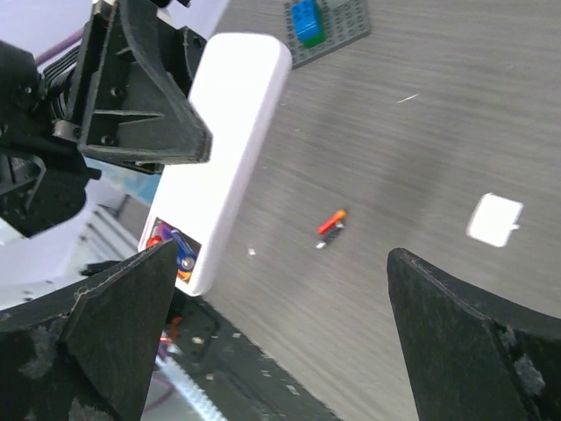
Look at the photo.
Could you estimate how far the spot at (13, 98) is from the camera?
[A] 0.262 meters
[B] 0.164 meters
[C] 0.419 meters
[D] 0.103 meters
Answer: [A] 0.262 meters
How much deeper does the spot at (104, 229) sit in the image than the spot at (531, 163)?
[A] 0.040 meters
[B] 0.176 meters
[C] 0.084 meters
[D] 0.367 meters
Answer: [D] 0.367 meters
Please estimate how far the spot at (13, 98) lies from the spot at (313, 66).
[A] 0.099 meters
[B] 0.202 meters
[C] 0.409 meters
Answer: [C] 0.409 meters
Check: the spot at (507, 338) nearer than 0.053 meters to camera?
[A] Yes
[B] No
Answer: [B] No
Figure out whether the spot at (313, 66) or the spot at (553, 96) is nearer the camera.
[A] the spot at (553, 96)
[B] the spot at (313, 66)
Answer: [A] the spot at (553, 96)
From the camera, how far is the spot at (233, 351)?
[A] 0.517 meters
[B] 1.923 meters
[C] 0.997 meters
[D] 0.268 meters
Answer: [A] 0.517 meters
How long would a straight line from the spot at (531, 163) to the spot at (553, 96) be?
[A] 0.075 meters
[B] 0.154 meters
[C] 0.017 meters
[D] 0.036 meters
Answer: [A] 0.075 meters
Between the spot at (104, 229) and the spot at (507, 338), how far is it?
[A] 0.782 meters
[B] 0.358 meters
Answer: [A] 0.782 meters
